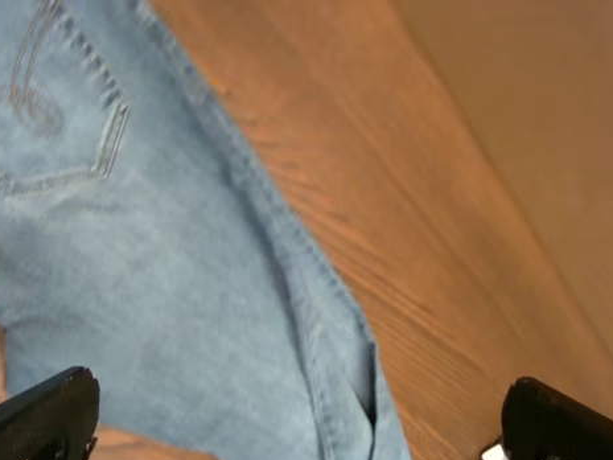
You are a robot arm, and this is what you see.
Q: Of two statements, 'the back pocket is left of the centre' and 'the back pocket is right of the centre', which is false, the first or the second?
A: the second
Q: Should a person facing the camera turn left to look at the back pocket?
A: no
